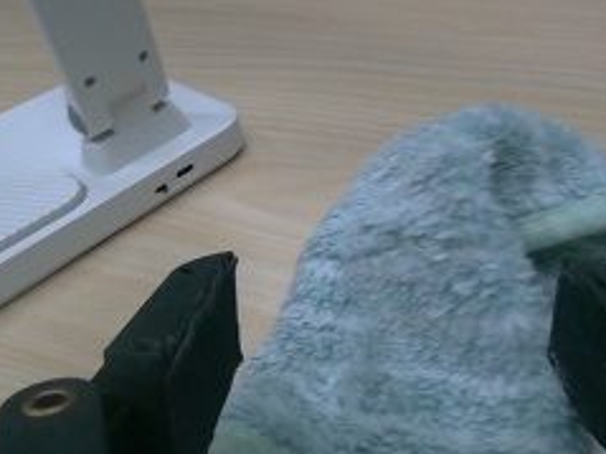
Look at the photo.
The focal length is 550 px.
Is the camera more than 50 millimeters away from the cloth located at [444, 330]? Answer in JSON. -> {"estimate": true}
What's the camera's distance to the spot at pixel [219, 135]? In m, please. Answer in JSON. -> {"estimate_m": 0.245}
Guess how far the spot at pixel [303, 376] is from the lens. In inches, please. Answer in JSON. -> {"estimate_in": 4.1}
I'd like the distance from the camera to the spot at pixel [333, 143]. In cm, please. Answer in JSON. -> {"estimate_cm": 25.7}
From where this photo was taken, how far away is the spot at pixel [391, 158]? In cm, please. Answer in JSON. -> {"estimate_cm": 13.2}
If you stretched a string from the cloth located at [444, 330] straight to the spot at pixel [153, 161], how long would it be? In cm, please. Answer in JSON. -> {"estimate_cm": 16.7}
